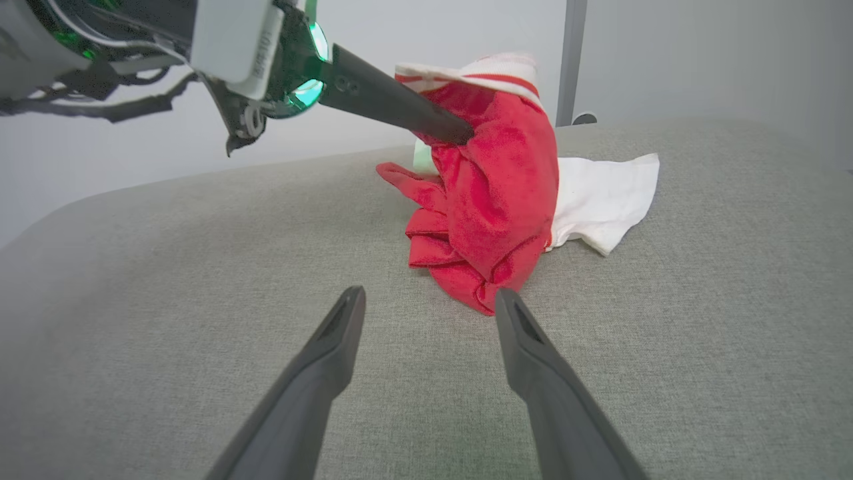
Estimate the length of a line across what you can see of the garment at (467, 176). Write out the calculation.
Actual size ≈ 14.6 cm
Opposite edges: (457, 70), (482, 312)
Size in the image = √((482 − 457)² + (312 − 70)²) = 243 px
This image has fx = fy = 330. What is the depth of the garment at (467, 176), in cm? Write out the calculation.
Distance from the camera = focal length × actual size ÷ size in the image = 330 × 14.6 ÷ 243 = 19.8 cm
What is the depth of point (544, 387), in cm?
7.2
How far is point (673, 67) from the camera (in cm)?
53.4
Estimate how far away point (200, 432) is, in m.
0.199
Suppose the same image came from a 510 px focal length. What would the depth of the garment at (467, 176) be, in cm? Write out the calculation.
Distance from the camera = focal length × actual size ÷ size in the image = 510 × 14.6 ÷ 243 = 30.6 cm
